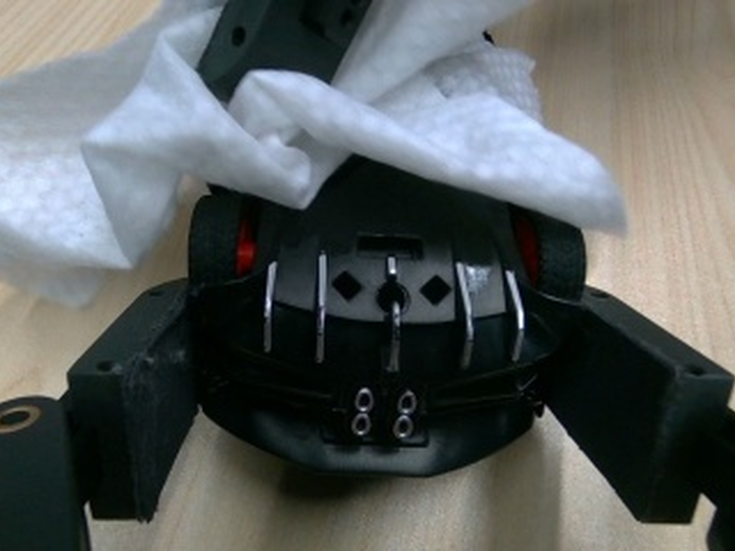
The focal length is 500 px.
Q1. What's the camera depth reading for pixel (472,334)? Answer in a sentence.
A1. In this image, the depth of pixel (472,334) is roughly 73 mm.

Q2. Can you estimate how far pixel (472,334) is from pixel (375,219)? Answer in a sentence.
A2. The distance separating pixel (375,219) and pixel (472,334) is roughly 22 mm.

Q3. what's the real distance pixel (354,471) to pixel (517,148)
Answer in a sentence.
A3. A string stretched from pixel (354,471) to pixel (517,148) would measure 57 mm.

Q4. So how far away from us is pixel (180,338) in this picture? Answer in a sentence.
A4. Along the camera's viewing axis, pixel (180,338) is 76 mm out.

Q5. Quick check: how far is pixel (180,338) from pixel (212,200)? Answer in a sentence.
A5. As the crow flies, pixel (180,338) to pixel (212,200) is 23 mm.

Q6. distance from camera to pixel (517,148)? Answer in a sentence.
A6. The depth of pixel (517,148) is 81 mm.

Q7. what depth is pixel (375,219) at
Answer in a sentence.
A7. Pixel (375,219) appears at a camera distance of 77 mm.

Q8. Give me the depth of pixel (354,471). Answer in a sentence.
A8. From the viewpoint of this photo, pixel (354,471) is 77 mm away.

